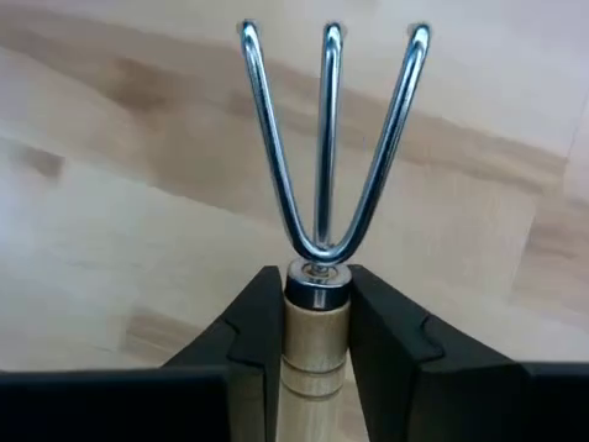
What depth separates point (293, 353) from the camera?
94 millimetres

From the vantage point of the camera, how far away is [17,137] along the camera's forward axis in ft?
0.498

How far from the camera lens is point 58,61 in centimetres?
15.2

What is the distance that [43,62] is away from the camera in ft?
0.499

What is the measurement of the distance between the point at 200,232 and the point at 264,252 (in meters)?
0.025

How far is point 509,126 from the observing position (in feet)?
0.478

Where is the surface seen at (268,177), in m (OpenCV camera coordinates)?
(-0.010, -0.016, 0.148)

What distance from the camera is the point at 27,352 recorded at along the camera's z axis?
0.150m

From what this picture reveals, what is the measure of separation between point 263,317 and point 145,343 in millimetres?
94

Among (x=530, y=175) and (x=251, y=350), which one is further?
(x=530, y=175)

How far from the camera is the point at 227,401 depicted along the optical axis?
3.4 cm

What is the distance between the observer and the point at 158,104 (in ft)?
0.493

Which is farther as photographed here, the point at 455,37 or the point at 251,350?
the point at 455,37

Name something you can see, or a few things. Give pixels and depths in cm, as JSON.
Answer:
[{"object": "three-pronged fork", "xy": [330, 141], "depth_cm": 9.5}]

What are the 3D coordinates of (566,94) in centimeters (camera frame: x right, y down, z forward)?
(9.7, -4.5, 14.5)

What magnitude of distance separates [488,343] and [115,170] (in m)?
0.151

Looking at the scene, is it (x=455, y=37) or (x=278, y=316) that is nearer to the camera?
(x=278, y=316)

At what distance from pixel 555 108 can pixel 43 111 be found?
0.191m
